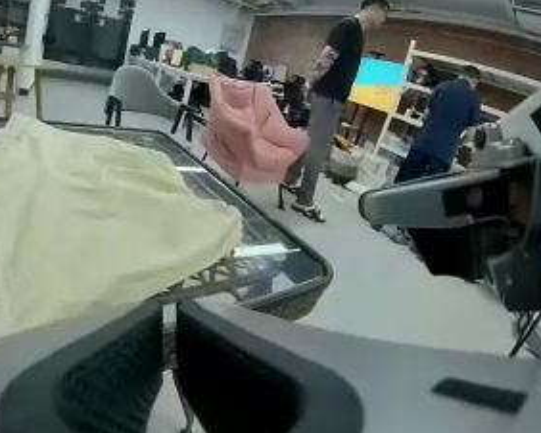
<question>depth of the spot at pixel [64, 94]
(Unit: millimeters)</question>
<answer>3144 mm</answer>
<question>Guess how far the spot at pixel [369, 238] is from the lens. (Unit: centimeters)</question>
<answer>257.4 cm</answer>
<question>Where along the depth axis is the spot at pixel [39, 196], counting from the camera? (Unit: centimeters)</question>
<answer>29.1 cm</answer>
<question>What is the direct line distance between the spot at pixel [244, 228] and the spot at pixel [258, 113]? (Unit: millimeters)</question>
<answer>1979 mm</answer>
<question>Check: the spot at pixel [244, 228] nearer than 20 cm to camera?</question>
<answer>no</answer>
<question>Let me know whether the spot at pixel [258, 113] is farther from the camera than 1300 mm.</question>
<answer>yes</answer>
